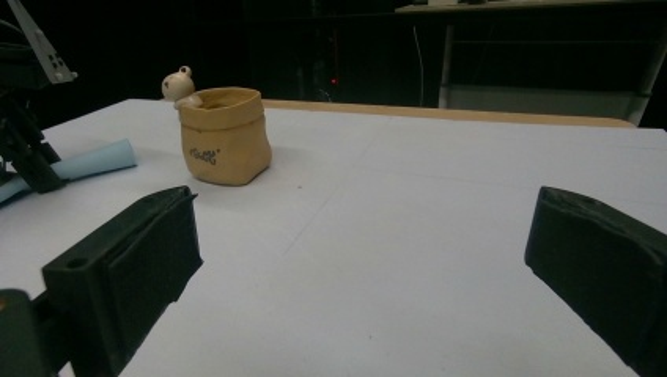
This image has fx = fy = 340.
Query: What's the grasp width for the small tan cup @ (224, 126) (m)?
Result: Around 0.075 meters
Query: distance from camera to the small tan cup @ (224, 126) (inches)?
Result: Around 11.6 inches
